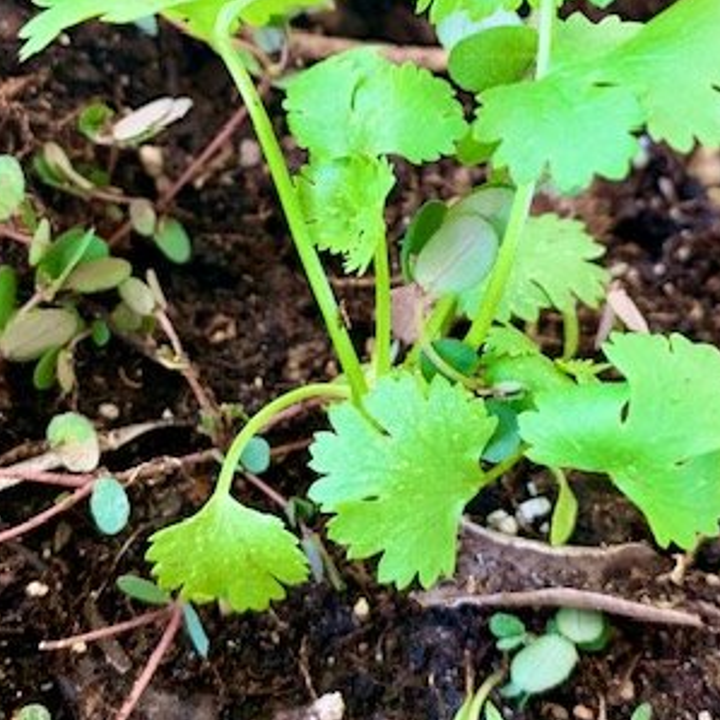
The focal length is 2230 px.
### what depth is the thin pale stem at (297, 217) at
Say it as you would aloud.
twenty-one centimetres

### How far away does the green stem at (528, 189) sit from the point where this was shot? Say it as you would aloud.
twenty centimetres

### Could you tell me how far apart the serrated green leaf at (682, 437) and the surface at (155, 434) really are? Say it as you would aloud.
six centimetres

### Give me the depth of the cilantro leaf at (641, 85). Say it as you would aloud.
nineteen centimetres

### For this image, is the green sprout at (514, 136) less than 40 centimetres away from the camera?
yes

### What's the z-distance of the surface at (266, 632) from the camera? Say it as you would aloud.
twenty-two centimetres

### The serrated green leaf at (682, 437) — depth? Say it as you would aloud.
twenty centimetres

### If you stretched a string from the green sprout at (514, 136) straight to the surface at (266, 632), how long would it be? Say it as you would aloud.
six centimetres

